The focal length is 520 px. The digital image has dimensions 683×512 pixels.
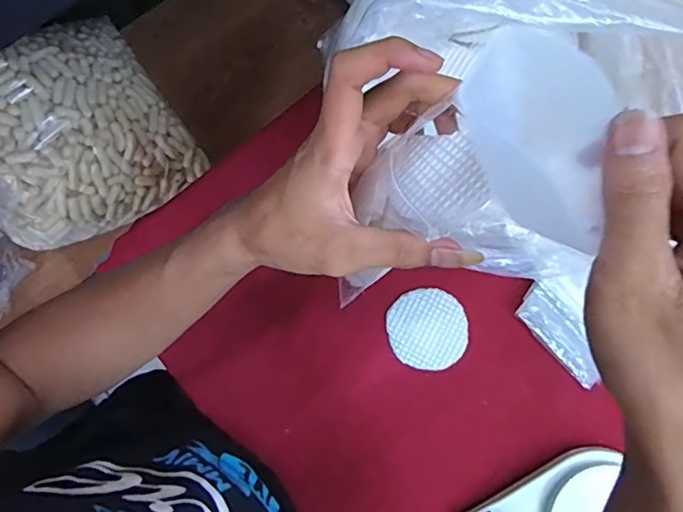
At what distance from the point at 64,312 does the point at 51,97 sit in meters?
0.34

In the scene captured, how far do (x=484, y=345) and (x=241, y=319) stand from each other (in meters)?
0.24

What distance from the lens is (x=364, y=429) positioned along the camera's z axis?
0.54 metres

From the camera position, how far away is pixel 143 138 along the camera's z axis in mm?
626

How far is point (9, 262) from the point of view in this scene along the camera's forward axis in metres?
0.73

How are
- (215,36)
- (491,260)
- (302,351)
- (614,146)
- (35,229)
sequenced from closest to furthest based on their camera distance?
(614,146) < (491,260) < (302,351) < (35,229) < (215,36)

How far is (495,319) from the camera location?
539 millimetres

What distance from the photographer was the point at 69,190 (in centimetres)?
58.0

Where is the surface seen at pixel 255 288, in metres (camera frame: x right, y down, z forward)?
(-0.087, 0.031, 0.527)

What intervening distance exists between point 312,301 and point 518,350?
207 mm

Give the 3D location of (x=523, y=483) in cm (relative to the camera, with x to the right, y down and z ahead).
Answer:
(16.5, 20.4, 51.6)

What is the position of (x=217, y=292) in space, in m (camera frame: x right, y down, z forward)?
(-0.077, 0.021, 0.326)

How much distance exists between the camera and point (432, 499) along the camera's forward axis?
1.758 ft

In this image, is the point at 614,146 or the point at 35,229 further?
the point at 35,229

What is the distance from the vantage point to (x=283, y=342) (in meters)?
0.53

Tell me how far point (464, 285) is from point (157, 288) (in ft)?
1.07

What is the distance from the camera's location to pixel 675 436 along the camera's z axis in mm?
188

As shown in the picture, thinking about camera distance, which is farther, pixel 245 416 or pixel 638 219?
pixel 245 416

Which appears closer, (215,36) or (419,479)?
(419,479)

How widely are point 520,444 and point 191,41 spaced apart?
703 mm

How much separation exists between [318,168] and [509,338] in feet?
1.18

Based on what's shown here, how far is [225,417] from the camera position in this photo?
533 millimetres

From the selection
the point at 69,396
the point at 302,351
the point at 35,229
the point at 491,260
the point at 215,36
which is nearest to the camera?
the point at 69,396
